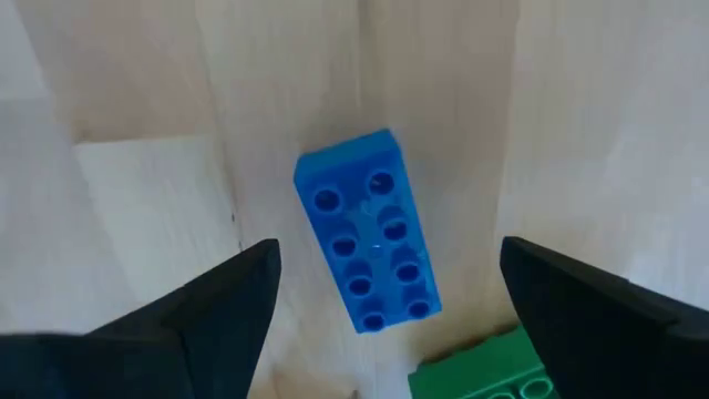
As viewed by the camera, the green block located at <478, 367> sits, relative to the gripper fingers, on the right.
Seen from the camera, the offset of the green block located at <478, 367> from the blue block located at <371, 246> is 0.048 m to the right, 0.058 m down and 0.043 m forward.
